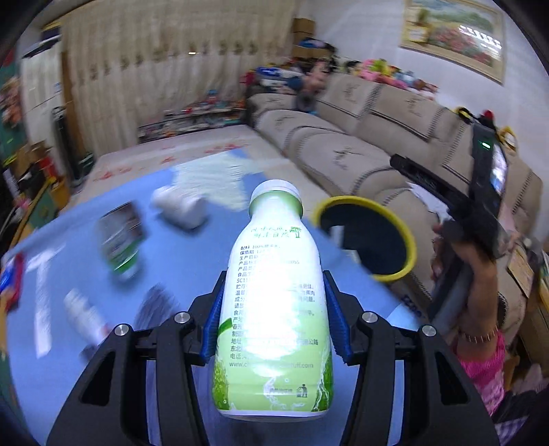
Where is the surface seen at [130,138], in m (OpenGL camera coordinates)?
(-1.817, 1.125, -2.096)

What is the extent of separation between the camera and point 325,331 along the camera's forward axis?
3.13 inches

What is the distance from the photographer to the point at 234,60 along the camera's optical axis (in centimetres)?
208.3

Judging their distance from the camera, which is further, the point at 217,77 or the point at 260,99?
the point at 217,77

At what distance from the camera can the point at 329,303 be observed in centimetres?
9.3

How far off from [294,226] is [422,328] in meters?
0.086

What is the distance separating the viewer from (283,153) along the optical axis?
1723 mm

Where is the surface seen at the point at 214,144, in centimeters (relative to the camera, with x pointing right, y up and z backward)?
(-55.0, 78.8, -186.9)

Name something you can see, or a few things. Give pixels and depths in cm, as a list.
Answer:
- bottle (274, 308): 8.1 cm
- bin (408, 240): 40.5 cm
- table (192, 253): 27.5 cm

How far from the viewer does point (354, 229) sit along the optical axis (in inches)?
20.71

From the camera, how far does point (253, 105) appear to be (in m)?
2.046

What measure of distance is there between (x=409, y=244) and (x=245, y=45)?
2921 mm

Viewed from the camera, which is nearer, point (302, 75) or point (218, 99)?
point (302, 75)

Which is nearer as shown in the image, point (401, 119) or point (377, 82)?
point (401, 119)

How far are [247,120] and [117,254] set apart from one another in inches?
97.42

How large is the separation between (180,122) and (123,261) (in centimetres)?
245.7

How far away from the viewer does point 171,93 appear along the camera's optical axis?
2071 millimetres

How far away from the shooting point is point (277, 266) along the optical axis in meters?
0.096
